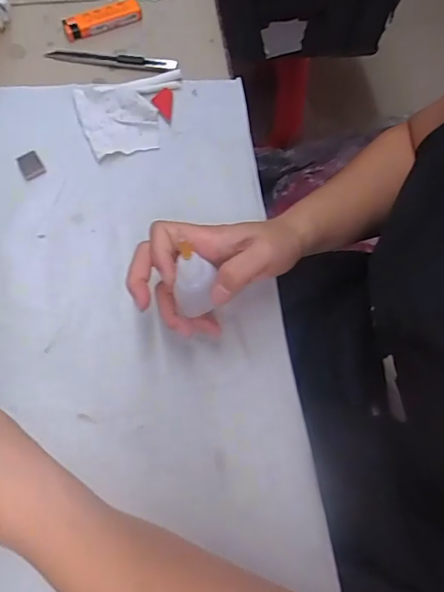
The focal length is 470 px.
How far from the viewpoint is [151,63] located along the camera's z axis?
44.6 cm

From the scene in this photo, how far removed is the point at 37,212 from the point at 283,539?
1.023 ft

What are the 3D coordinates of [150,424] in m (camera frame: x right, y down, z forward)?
(-0.051, 0.092, 0.338)

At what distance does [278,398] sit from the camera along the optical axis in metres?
0.347

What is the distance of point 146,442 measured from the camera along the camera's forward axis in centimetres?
33.3

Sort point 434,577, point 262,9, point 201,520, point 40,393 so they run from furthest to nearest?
point 262,9, point 434,577, point 40,393, point 201,520

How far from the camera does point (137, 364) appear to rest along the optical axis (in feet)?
1.151

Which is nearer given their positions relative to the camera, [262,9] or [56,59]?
[56,59]

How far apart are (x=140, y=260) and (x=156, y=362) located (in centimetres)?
8.3

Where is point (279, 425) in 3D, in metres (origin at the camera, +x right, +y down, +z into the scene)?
(0.041, 0.092, 0.340)

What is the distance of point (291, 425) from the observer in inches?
13.37

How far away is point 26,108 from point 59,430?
297mm

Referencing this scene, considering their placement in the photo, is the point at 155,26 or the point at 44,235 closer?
the point at 44,235

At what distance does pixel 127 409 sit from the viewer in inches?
13.40

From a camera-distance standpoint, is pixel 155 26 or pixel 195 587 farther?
pixel 155 26

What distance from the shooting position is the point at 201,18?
479 millimetres

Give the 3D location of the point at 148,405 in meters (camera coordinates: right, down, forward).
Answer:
(-0.053, 0.079, 0.342)

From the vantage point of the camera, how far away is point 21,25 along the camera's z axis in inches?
18.05

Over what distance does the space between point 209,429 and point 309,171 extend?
0.893m

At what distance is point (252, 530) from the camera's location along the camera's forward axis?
1.008ft

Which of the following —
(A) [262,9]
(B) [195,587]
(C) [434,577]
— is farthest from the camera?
(A) [262,9]

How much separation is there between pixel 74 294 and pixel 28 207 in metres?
0.094

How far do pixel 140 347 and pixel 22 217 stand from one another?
6.14 inches
